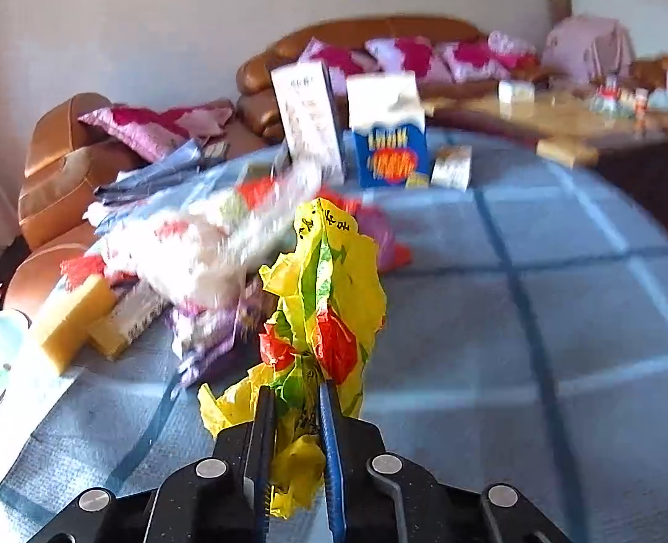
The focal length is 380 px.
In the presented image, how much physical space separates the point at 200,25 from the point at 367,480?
2.814m

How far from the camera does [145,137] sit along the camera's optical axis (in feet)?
4.355

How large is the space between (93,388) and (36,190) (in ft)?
4.177

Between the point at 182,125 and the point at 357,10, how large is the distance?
69.71 inches

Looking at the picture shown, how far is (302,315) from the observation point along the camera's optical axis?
0.403 ft

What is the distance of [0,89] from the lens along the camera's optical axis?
164.3 cm

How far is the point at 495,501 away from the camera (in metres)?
0.062

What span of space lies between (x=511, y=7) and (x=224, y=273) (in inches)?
158.60

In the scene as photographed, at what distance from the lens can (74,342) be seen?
0.219 metres

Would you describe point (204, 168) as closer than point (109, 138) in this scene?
Yes

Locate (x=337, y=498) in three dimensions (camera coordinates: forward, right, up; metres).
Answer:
(0.067, 0.002, -0.045)

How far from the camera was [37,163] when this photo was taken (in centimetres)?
112.9

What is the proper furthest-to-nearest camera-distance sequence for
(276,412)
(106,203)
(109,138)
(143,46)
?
1. (143,46)
2. (109,138)
3. (106,203)
4. (276,412)

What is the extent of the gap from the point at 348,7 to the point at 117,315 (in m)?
2.960

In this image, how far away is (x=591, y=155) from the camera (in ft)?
2.761

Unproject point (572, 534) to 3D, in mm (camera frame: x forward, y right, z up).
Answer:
(99, 96, -96)

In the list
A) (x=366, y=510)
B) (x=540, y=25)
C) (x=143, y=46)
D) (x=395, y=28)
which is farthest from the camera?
(x=540, y=25)

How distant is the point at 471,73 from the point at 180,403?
8.551 ft

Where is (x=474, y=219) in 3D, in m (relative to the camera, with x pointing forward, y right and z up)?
(0.302, 0.117, 0.044)

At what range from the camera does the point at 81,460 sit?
0.151 meters

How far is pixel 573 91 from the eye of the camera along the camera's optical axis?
148.1 cm

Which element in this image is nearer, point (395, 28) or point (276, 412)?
point (276, 412)
